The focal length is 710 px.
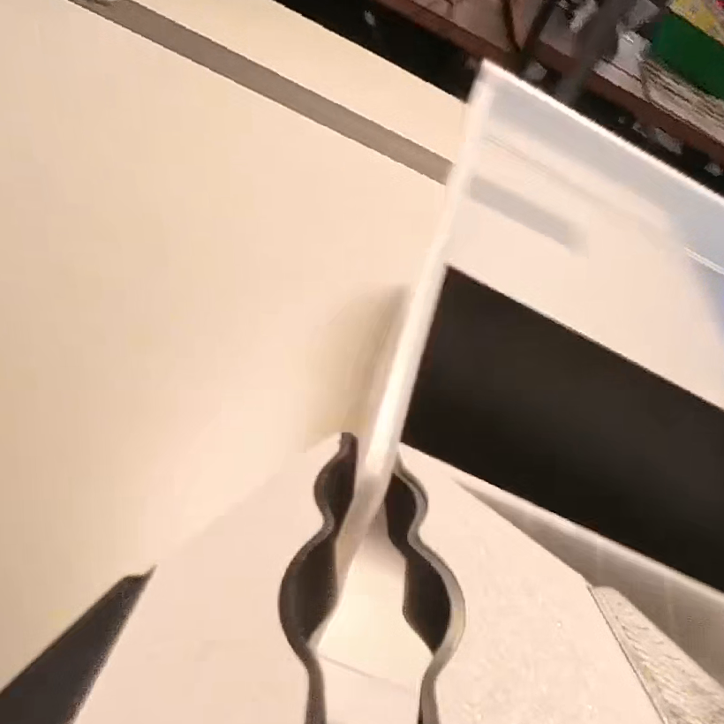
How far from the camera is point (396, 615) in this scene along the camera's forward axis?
219mm

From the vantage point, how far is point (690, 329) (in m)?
0.37

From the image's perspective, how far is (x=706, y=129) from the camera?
5.751 feet

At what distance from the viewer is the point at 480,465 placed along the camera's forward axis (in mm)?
270

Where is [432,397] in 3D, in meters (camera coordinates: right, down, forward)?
(0.026, 0.016, 0.259)

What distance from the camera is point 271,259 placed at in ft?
1.16

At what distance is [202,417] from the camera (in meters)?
0.26

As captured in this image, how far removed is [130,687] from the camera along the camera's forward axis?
7.4cm

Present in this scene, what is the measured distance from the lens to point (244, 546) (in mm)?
100

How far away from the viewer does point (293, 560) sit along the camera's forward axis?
0.10 metres
